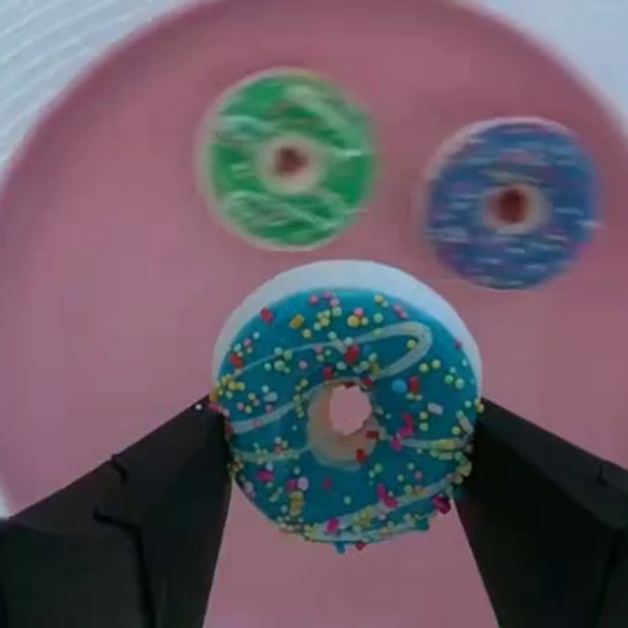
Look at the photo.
From the camera's viewpoint, on which side of the tiny green donut located at (292, 157) is the tiny purple-blue donut located at (511, 203) located: right or left?

right

In a mirrored, selfie-style preview of this shot, which way from the tiny purple-blue donut located at (511, 203) is the tiny green donut located at (292, 157): right or left?

right

